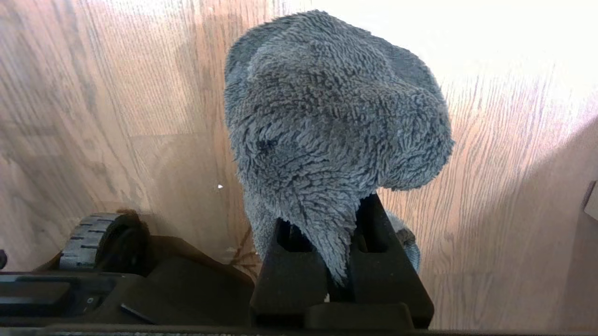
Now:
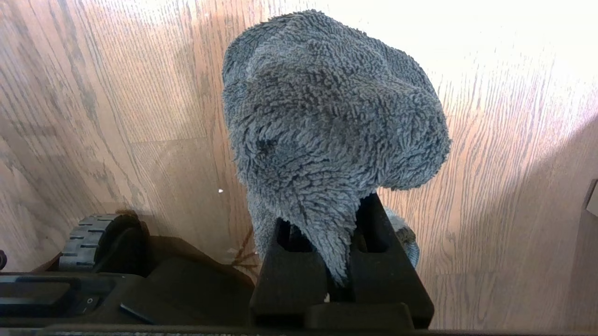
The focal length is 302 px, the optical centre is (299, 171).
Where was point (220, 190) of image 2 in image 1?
[220, 186]
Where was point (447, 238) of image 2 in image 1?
[445, 238]
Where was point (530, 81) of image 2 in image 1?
[531, 83]
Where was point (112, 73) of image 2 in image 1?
[113, 66]
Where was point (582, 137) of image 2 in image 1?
[582, 140]
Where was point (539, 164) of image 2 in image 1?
[539, 165]
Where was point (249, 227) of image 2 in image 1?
[248, 226]
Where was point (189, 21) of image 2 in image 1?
[192, 15]
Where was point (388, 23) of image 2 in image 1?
[392, 21]
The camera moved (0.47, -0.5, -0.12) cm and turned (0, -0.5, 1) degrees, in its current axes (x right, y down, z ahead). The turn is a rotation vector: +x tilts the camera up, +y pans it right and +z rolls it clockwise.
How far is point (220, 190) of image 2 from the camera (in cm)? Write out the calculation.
In image 1: (220, 186)
Lens distortion: small
With the camera's turn undone = (220, 186) rotated by (0, 0.5, -1) degrees = (223, 187)
Disparity in x = 223 - 220 = 3 px, too small to triangulate
Depth ≈ 50.3 cm
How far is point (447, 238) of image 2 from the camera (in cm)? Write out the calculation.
In image 1: (445, 238)
Lens distortion: small
With the camera's turn undone = (445, 238) rotated by (0, 0.5, -1) degrees = (449, 236)
Disparity in x = 449 - 447 = 2 px, too small to triangulate
Depth ≈ 54.7 cm
